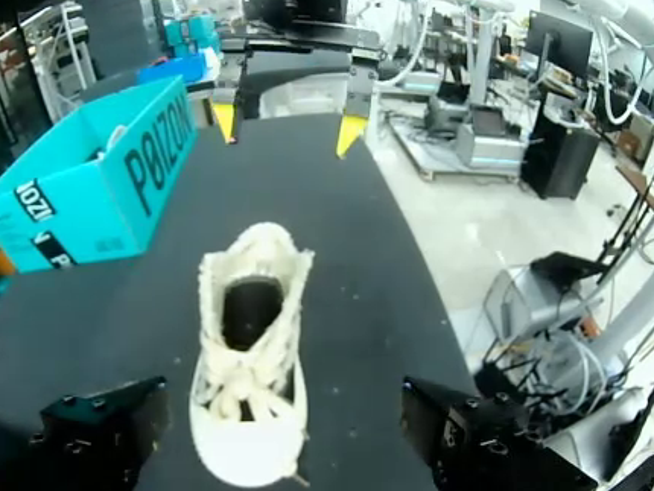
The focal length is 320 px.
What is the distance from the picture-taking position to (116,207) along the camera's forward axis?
0.335m

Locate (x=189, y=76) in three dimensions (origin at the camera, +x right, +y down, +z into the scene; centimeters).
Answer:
(-59.0, -78.4, 121.9)

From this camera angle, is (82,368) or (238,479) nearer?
(238,479)

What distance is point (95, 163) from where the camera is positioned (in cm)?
29.0

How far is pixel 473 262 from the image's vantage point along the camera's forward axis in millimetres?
1387

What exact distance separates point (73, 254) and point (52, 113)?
377.6cm

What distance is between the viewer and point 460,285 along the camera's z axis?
4.221 feet

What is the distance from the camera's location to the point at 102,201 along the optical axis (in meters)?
0.324

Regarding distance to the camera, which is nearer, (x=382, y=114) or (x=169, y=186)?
(x=169, y=186)

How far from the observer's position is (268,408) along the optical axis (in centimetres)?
20.2

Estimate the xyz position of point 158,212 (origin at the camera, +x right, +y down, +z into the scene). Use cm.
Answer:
(-26.1, -5.7, 45.5)

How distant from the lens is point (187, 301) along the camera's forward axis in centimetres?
34.4

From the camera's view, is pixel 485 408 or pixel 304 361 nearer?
pixel 485 408

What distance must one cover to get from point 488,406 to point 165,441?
11.04 inches

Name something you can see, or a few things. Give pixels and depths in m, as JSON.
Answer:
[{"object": "sneaker", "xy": [247, 356], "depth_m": 0.208}, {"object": "shoebox", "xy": [93, 189], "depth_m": 0.308}]

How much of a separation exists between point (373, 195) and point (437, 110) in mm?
1920

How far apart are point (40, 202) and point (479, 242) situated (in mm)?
1649

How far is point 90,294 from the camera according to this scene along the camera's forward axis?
34.7 cm
